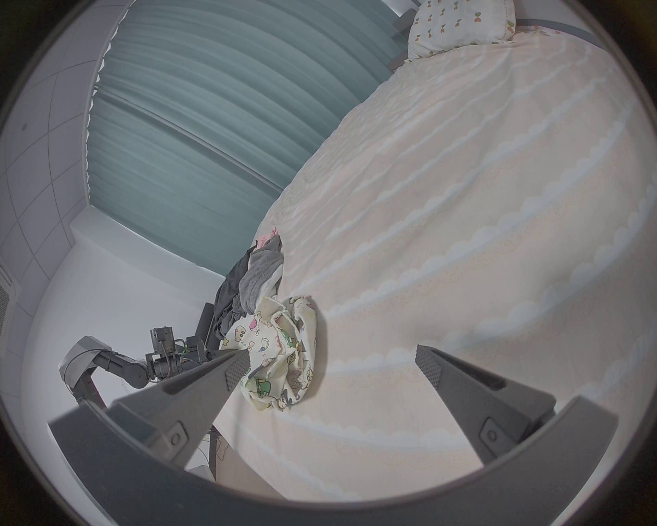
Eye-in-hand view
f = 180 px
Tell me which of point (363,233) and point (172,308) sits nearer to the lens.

point (363,233)

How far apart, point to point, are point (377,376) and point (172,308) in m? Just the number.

2.604

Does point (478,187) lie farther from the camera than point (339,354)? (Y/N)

N

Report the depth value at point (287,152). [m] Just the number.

1.275

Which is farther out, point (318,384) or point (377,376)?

point (318,384)

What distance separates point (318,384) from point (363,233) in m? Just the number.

0.227

